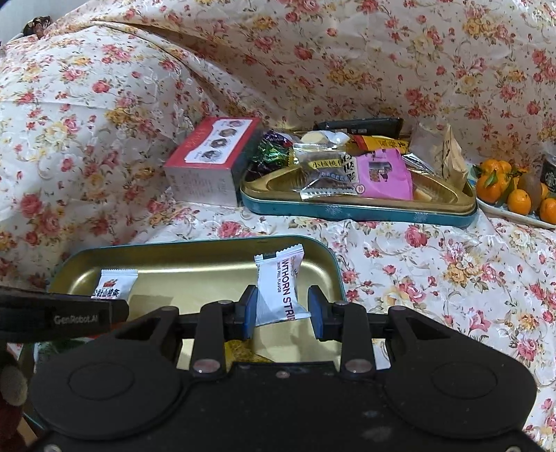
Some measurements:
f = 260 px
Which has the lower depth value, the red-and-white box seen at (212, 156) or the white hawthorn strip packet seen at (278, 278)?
the white hawthorn strip packet
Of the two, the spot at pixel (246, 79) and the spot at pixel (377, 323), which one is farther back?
the spot at pixel (246, 79)
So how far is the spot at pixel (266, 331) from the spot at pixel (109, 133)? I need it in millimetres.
around 283 millimeters
